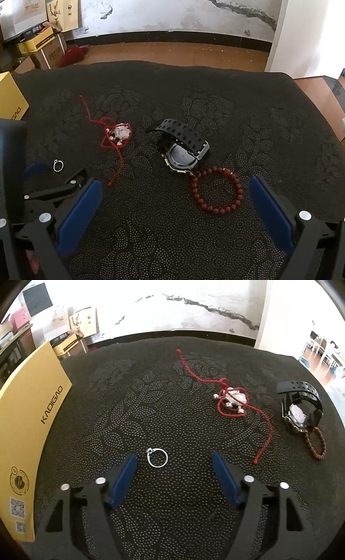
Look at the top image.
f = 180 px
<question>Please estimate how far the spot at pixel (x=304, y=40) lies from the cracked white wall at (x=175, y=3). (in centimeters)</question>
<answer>100.0 cm</answer>
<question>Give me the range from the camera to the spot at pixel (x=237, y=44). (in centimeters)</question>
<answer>131.3 cm</answer>
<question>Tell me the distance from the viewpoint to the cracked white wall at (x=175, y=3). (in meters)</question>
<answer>1.115 m</answer>
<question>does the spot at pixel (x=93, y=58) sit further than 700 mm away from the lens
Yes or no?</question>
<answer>yes</answer>
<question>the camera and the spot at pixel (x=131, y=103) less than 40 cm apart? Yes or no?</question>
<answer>yes</answer>
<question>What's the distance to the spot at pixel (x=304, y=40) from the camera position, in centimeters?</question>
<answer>79.3 cm</answer>
